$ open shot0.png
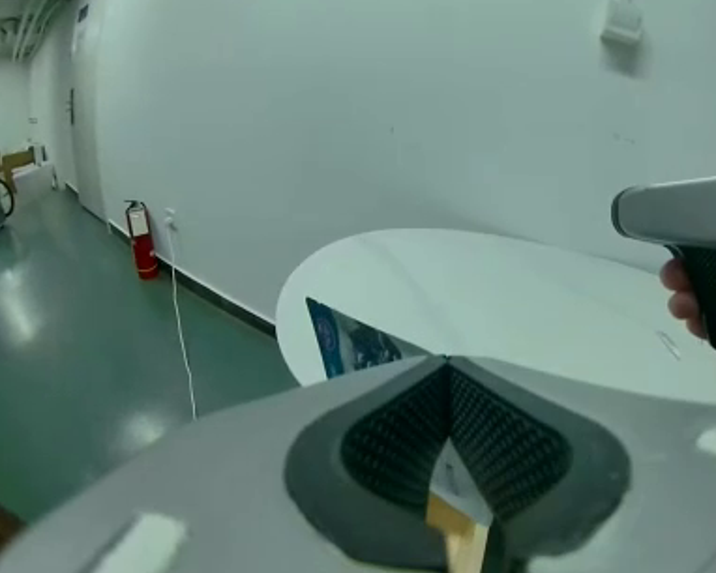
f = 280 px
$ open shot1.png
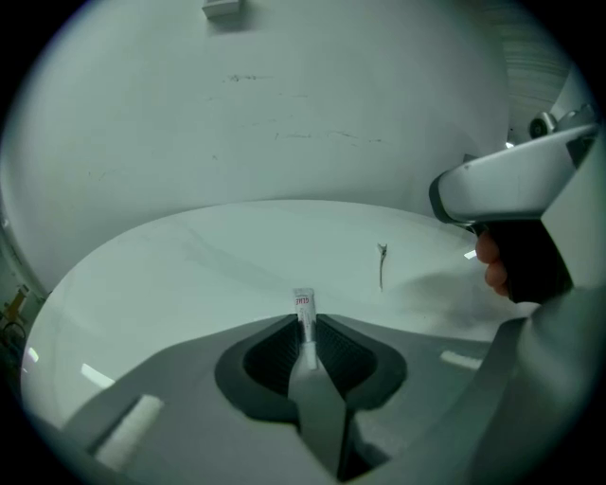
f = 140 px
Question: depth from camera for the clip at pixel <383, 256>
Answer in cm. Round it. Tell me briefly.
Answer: 19 centimetres, roughly.

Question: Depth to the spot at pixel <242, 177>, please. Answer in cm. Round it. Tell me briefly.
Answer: Approximately 32 centimetres.

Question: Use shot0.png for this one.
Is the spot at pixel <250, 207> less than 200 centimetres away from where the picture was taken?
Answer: Yes

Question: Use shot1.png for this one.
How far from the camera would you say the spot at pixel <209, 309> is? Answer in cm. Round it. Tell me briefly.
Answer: Its depth is about 12 centimetres.

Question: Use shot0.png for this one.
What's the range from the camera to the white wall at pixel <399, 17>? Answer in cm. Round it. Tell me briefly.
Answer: Close to 49 centimetres.

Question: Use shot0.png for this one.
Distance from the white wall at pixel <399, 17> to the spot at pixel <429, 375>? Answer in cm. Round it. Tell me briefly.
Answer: I get 78 centimetres.

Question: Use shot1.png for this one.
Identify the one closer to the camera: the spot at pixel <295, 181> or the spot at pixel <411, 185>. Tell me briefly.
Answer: Pretty sure it's the spot at pixel <295, 181>.

